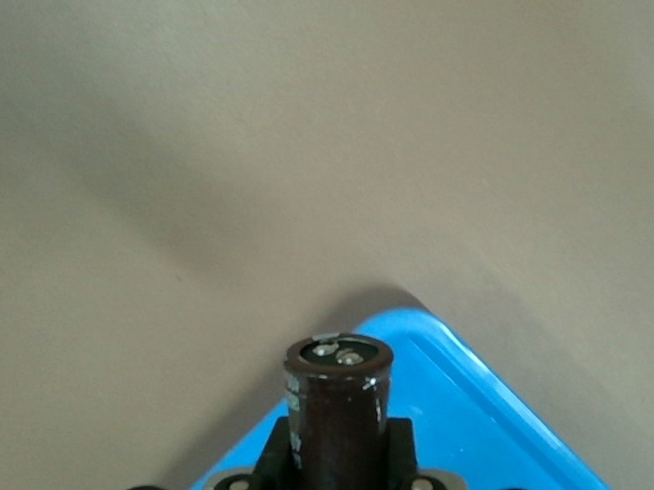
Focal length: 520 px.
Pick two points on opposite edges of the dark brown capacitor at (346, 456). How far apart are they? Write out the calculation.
Physical size ≈ 2.6 cm
Edges: (293, 456), (387, 456)
Size in the image = 387 − 293 = 94 px
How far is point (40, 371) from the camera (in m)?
0.314
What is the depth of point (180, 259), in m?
0.309
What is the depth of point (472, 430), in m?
0.346
